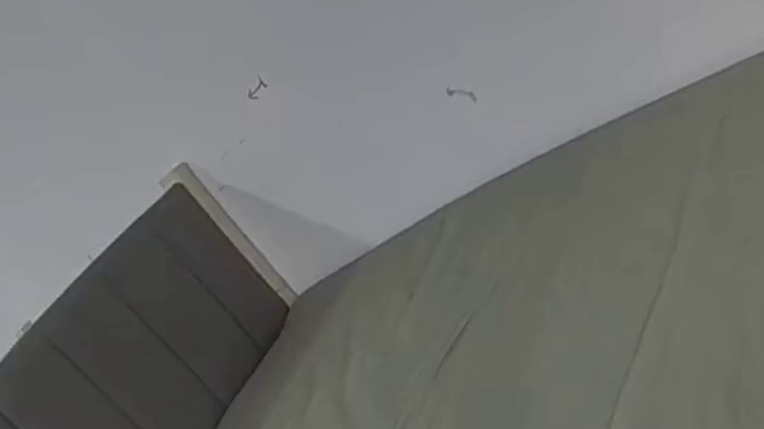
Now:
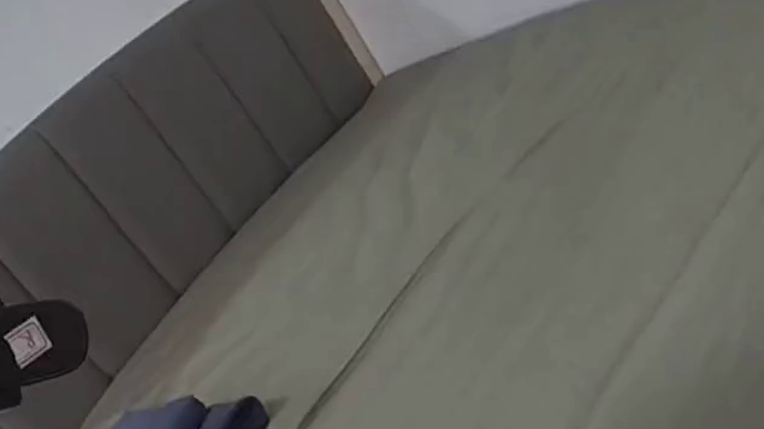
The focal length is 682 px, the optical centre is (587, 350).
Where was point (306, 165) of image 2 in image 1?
[241, 396]
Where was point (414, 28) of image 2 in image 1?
[317, 247]
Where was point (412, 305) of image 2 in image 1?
out of view
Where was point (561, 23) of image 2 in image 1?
[452, 219]
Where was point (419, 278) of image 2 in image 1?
out of view
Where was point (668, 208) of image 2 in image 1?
[582, 381]
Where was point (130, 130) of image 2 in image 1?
[71, 387]
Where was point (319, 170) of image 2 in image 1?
[255, 399]
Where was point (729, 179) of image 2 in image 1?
[630, 342]
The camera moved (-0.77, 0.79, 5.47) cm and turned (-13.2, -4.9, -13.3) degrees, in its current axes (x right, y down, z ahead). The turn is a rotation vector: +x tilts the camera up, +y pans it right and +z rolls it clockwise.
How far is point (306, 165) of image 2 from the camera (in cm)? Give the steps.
Same point in image 1: (241, 396)
Lens distortion: too large to triangulate
Estimated depth ~ 109.0 cm
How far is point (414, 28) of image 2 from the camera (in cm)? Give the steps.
Same point in image 1: (317, 247)
Lens distortion: too large to triangulate
Estimated depth ~ 122.3 cm
